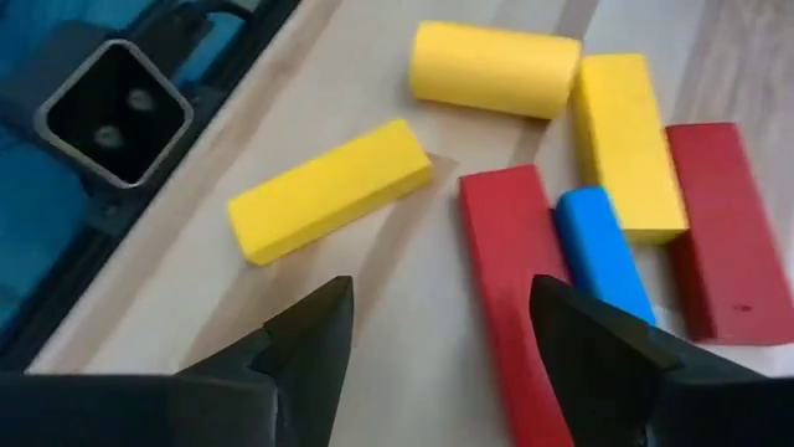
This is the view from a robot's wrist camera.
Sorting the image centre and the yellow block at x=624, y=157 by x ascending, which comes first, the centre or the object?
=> The centre
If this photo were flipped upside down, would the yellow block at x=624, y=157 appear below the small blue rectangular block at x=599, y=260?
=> Yes
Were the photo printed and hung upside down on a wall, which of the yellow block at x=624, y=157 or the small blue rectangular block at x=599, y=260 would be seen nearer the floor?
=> The yellow block
